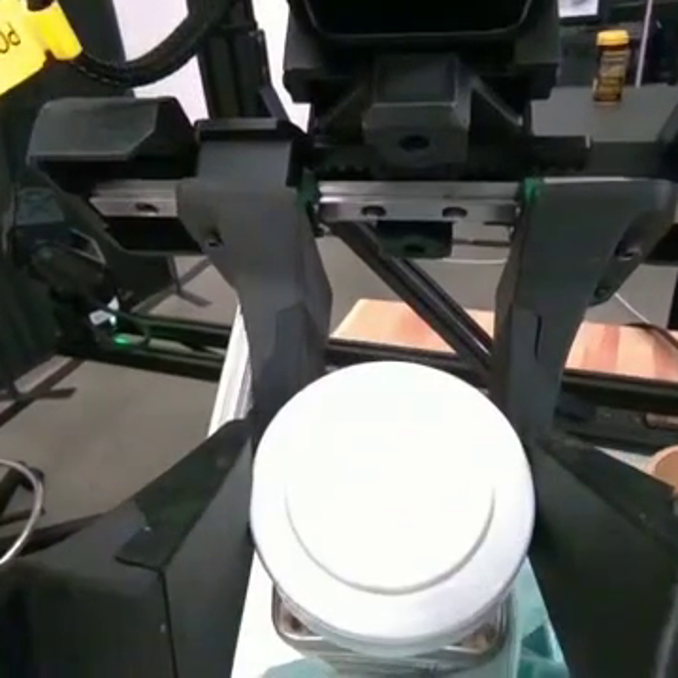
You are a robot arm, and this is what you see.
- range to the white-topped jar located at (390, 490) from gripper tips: 20mm
